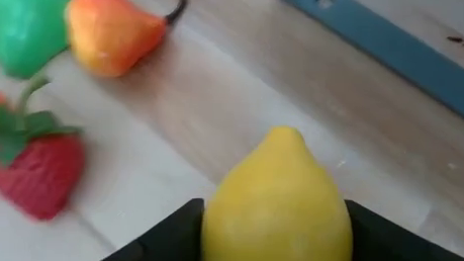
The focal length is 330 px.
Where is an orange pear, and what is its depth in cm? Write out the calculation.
Pixel: (114, 29)
Endpoints: (68, 29), (164, 38)
Apparent size = sqrt((164 - 68)^2 + (38 - 29)^2) = 96 px
True size ≈ 3.5 cm
Depth = focal length * true size / apparent size = 330 * 3.5 / 96 = 12.0 cm
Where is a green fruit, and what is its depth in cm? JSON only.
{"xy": [28, 14], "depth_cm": 13.0}
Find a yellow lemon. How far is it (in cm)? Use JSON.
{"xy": [277, 226], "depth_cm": 8.0}
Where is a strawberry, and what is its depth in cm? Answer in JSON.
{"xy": [32, 161], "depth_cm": 10.9}
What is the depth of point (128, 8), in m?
0.120
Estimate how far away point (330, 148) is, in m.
0.125
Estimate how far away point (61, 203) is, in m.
0.127
